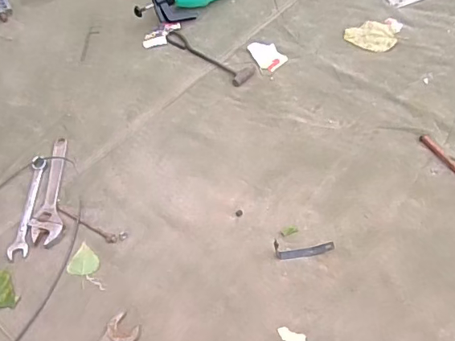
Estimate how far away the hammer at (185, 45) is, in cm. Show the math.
Opposite edges: (165, 37), (251, 77)
Actual size parallel to the image plane ≈ 24.6 cm
Size in the image = √((251 − 165)² + (77 − 37)²) = 95 px
Focal length ≈ 460 px
Distance = focal length × actual size ÷ size in the image = 460 × 24.6 ÷ 95 = 119.1 cm
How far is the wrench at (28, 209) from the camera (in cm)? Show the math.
Opposite edges: (42, 157), (12, 260)
Actual size parallel to the image plane ≈ 22.9 cm
Size in the image = √((42 − 12)² + (260 − 157)²) = 107 px
Distance = focal length × actual size ÷ size in the image = 460 × 22.9 ÷ 107 = 98.4 cm
